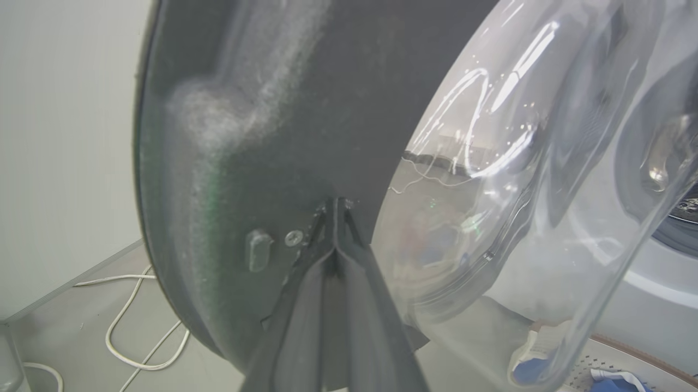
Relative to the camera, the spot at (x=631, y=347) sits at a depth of 0.422 meters.
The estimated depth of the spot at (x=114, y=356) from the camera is 0.557 meters.
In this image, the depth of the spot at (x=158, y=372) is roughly 0.535 meters.
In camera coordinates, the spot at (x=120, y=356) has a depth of 0.554 meters.
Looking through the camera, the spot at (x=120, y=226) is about 0.777 meters away.
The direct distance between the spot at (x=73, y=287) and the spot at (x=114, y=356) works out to 0.302 meters.
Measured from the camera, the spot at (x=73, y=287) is 0.703 meters away.
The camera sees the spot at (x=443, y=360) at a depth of 0.545 meters.
